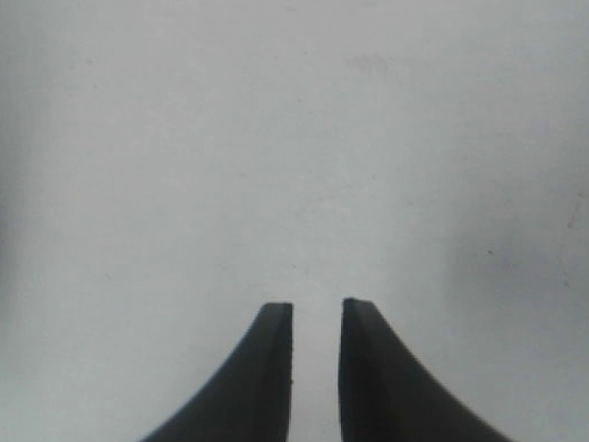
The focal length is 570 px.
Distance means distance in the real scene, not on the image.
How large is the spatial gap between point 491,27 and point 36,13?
224 millimetres

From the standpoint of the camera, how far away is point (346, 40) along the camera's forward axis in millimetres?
240

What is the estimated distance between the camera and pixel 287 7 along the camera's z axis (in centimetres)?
24.9

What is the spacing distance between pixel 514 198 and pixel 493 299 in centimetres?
4.1

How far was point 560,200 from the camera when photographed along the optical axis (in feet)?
0.701

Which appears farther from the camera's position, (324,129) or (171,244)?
(171,244)

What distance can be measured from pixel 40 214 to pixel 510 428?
0.240 metres

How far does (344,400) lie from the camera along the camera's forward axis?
0.112 meters

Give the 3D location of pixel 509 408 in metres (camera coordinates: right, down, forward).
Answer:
(0.083, 0.073, 0.221)

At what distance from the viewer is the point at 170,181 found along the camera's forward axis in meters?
0.269

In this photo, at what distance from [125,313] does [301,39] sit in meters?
0.154

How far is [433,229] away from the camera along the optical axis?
0.229 metres

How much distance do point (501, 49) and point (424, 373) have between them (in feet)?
0.562

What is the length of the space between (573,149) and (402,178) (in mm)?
65

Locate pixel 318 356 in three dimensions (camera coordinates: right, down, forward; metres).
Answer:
(0.011, 0.058, 0.247)

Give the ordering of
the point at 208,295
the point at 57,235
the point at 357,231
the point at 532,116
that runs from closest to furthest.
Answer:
the point at 532,116 < the point at 357,231 < the point at 208,295 < the point at 57,235

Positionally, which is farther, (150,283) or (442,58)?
(150,283)

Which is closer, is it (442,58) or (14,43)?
(442,58)

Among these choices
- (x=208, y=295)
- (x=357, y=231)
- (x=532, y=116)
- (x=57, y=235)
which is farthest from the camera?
(x=57, y=235)

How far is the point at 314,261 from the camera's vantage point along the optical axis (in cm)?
24.6

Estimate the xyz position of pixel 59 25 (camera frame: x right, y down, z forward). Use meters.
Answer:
(-0.119, -0.099, 0.289)

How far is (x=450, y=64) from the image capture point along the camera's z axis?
226mm

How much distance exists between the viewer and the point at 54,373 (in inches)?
11.52
